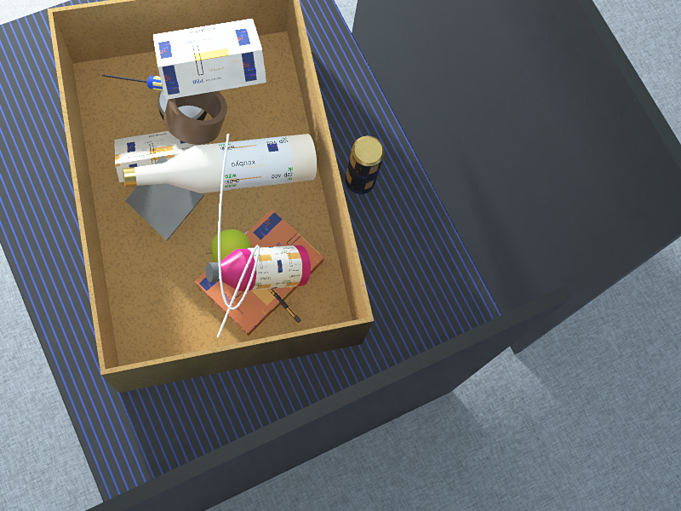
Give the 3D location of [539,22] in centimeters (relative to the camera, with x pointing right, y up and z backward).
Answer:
(30.9, 36.2, -142.7)

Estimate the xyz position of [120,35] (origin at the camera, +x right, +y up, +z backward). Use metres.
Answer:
(-0.377, 0.377, -1.569)

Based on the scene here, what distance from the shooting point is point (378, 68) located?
2229mm

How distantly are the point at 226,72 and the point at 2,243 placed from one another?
1.553 feet

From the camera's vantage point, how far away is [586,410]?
2.13 metres

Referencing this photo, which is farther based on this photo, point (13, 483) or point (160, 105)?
point (13, 483)

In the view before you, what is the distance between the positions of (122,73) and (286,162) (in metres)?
0.39

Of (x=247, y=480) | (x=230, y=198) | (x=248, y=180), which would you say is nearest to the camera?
(x=248, y=180)

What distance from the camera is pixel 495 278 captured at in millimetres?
2063

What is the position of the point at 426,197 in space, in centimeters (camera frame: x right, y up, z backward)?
(15.0, 10.2, -160.6)

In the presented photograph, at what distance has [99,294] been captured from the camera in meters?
1.39

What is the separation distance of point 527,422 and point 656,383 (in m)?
0.33

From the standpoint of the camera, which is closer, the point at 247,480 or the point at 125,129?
the point at 125,129

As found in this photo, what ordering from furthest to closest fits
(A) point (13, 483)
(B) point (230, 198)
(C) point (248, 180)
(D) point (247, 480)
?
(A) point (13, 483) > (D) point (247, 480) > (B) point (230, 198) > (C) point (248, 180)

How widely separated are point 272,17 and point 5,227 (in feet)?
1.92

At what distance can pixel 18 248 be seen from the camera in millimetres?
1519

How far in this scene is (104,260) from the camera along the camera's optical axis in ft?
4.99

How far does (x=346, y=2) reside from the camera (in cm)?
239.7

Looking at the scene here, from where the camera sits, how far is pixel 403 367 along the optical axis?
4.065ft

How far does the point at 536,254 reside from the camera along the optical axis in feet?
5.90

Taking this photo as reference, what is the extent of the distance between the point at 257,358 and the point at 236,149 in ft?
1.09

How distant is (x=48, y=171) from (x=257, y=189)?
35.6 centimetres
